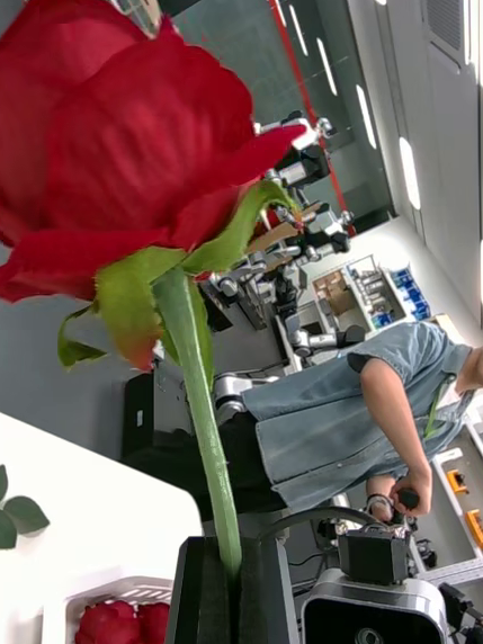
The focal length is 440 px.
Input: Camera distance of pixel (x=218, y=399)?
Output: 2.06 m
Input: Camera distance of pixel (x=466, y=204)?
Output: 4.91 m
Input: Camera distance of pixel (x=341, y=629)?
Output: 0.14 m
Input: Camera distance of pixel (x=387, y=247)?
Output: 6.82 m
